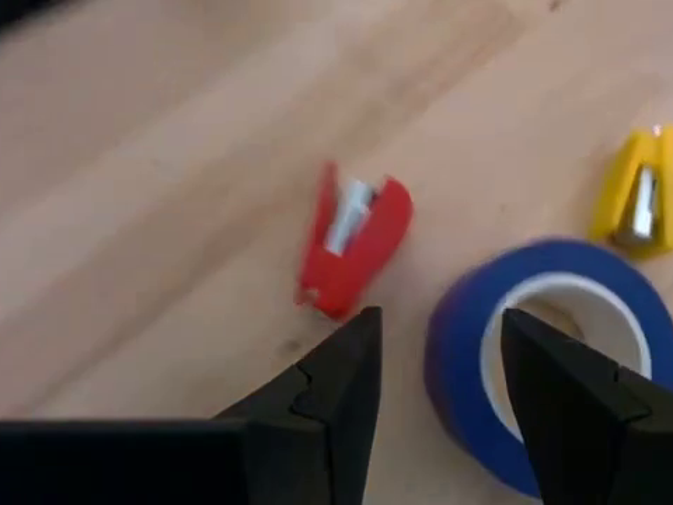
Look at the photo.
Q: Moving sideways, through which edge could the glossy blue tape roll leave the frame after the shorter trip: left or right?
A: right
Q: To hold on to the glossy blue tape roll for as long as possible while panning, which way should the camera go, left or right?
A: right
